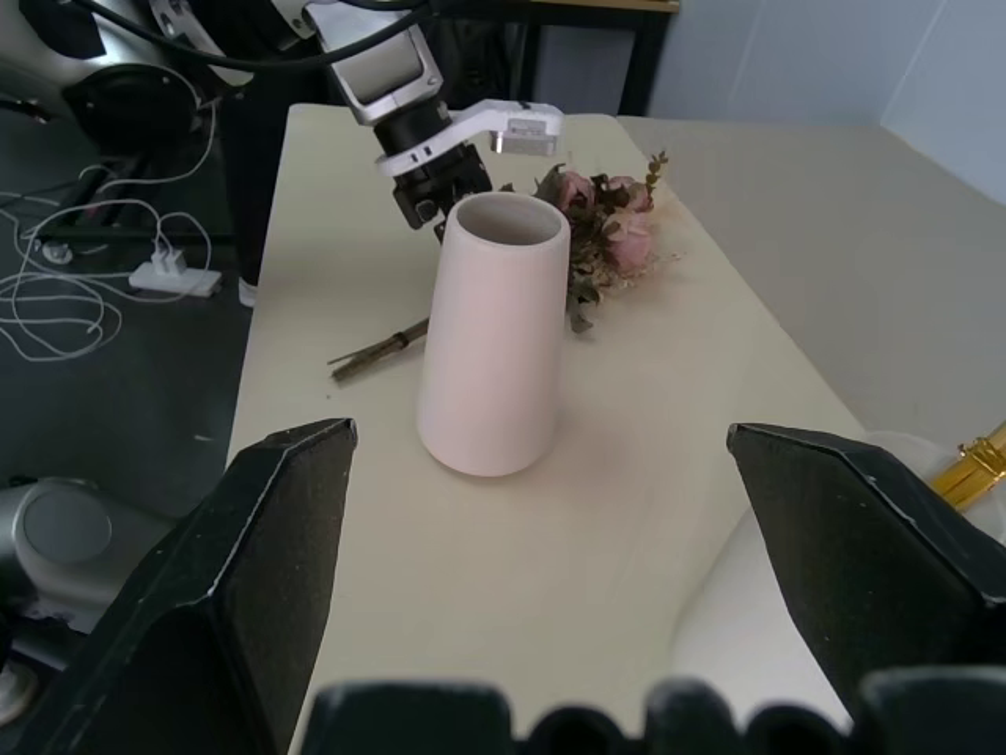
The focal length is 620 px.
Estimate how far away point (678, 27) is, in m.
1.242
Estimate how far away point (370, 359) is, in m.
0.397
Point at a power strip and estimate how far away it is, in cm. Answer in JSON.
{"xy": [165, 277], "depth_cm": 166.0}
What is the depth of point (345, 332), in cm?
43.0
